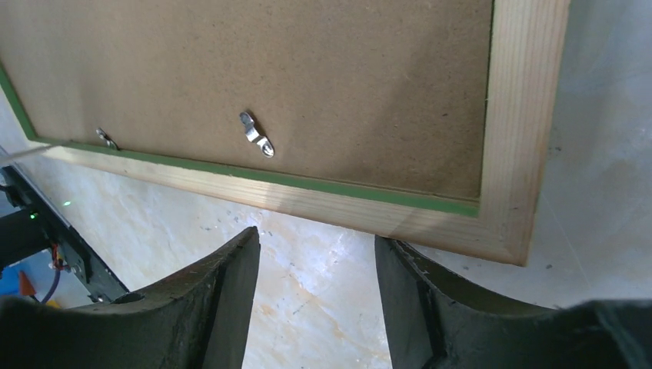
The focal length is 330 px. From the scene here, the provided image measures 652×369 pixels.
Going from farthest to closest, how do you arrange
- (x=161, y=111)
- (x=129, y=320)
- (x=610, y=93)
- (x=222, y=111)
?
(x=161, y=111) > (x=222, y=111) > (x=610, y=93) > (x=129, y=320)

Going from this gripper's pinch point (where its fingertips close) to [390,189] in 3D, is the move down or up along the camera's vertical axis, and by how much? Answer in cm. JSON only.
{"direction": "up", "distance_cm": 1.9}

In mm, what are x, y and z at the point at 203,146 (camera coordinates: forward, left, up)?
(187, 69, 23)

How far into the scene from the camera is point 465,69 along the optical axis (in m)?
0.100

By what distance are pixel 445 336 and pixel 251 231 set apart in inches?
3.46

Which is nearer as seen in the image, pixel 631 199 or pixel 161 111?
pixel 631 199

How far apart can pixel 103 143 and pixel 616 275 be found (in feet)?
1.024

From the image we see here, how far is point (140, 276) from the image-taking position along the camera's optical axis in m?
0.360

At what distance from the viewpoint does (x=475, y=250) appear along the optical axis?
0.119 meters

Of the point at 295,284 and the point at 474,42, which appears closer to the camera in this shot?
the point at 474,42

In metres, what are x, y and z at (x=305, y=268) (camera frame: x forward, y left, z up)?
(0.192, 0.012, -0.047)

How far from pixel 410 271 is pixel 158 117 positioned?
0.176 m

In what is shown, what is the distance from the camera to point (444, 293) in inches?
3.02

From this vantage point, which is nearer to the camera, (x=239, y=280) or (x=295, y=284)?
(x=239, y=280)

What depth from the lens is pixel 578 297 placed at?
4.49 inches

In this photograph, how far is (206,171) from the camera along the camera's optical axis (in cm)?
18.9

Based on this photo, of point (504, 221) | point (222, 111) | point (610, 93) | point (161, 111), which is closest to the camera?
point (610, 93)

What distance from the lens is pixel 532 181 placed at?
101 millimetres

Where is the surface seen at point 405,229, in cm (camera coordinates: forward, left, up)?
(13.3, -3.2, -1.7)

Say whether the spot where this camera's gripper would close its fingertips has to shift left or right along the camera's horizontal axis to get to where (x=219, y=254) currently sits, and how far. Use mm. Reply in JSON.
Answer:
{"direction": "left", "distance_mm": 30}

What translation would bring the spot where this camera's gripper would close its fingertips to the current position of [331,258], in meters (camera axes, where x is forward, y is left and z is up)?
(0.027, -0.007, -0.018)

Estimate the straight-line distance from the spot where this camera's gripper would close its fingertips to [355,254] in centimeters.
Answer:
2.8

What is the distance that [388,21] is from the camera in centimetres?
10.5

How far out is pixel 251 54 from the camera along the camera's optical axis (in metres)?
0.139

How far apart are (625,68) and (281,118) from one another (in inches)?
4.56

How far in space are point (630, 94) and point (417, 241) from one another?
0.078 metres

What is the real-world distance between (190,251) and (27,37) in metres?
0.207
